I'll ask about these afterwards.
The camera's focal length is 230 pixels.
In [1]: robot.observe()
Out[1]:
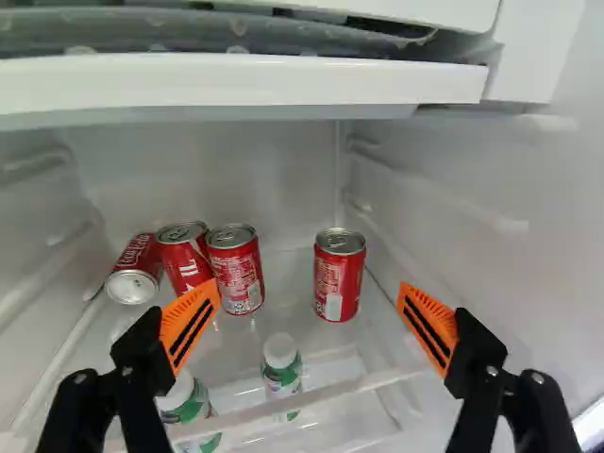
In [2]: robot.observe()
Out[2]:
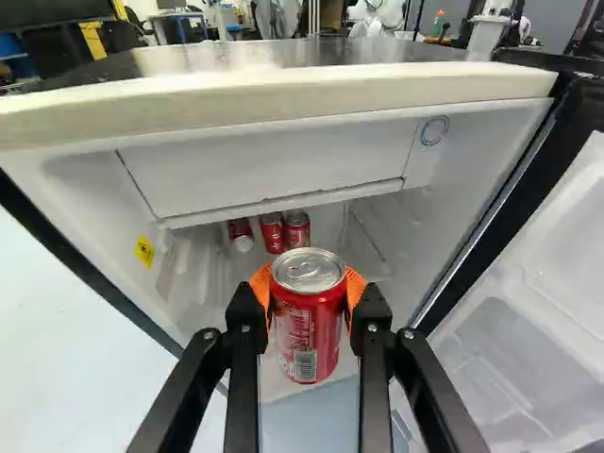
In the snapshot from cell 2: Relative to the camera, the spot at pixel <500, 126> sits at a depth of 23 centimeters.
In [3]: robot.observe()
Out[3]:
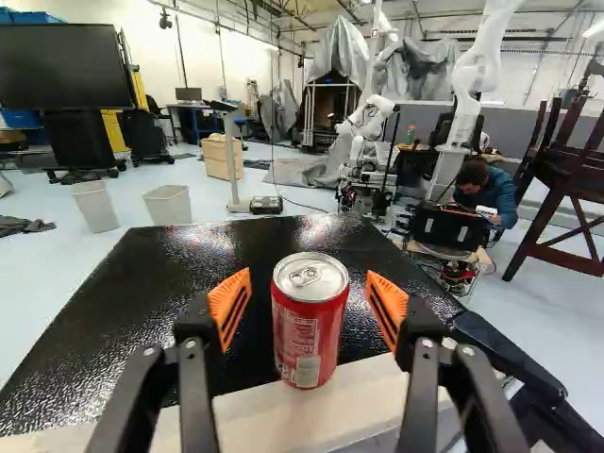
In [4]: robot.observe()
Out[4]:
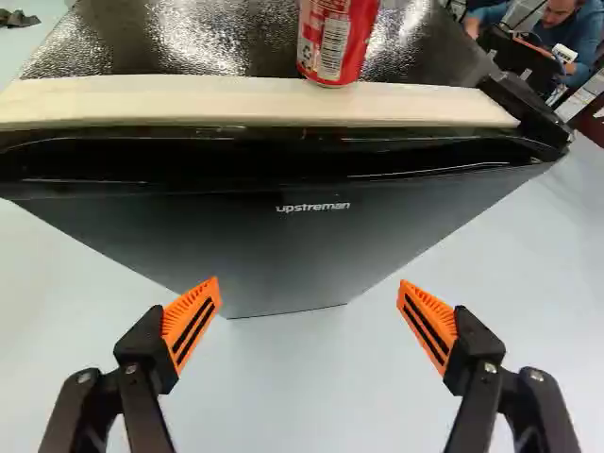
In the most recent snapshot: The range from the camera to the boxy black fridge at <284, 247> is 29 centimeters.
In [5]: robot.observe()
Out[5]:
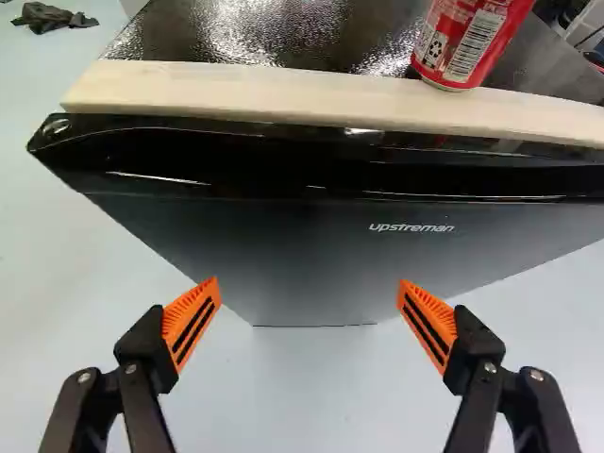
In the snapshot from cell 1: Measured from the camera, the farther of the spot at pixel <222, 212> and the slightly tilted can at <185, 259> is the spot at pixel <222, 212>.
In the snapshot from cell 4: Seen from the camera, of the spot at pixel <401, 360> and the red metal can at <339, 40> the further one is the spot at pixel <401, 360>.
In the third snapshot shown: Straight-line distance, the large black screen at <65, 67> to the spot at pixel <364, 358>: 410 centimeters.
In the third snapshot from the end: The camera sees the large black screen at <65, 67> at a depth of 240 centimeters.
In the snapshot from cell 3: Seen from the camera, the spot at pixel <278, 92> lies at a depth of 734 centimeters.
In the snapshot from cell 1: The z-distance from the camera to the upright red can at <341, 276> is 24 centimeters.
